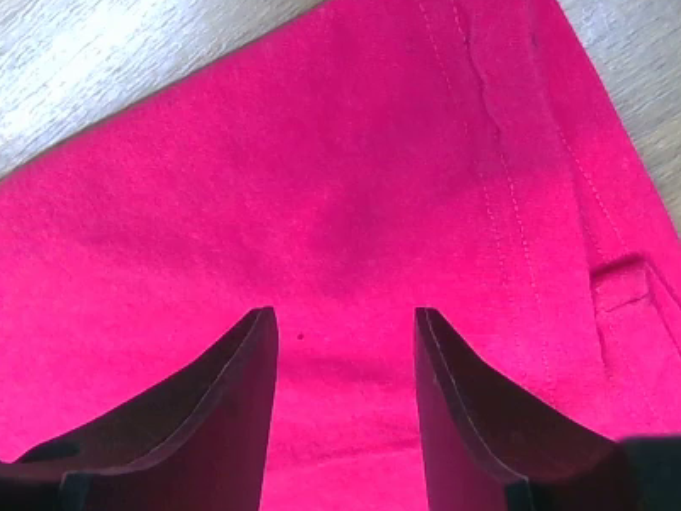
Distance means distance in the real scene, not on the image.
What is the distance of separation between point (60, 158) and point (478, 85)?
10.8 cm

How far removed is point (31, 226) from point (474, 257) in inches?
4.80

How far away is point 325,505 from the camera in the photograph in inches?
9.44

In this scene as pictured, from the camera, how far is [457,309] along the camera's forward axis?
0.193 metres

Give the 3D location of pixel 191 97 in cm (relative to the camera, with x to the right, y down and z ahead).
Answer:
(-3.6, -3.9, 16.4)

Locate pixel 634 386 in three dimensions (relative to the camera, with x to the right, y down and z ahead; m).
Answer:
(0.091, 0.041, 0.203)

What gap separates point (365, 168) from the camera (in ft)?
0.563

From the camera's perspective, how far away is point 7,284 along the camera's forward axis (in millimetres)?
195

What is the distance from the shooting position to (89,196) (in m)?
0.179

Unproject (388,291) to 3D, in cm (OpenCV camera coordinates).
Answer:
(1.4, 1.0, 19.1)

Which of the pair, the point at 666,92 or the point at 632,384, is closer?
the point at 666,92

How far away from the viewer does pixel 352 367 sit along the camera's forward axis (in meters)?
0.206

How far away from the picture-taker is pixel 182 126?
16.8 cm

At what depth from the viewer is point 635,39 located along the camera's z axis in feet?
0.500

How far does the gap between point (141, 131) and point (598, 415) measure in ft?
0.527

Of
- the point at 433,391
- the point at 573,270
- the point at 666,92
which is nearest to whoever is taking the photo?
the point at 433,391

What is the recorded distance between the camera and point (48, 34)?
160 mm

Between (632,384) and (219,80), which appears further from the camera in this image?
(632,384)

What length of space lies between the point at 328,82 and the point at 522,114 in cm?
4.8

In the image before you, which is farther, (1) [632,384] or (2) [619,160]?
(1) [632,384]

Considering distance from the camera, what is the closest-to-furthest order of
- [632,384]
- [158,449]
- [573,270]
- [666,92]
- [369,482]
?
[158,449]
[666,92]
[573,270]
[632,384]
[369,482]

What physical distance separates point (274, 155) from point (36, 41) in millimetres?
63

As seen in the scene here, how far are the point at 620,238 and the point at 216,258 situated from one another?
0.366 ft
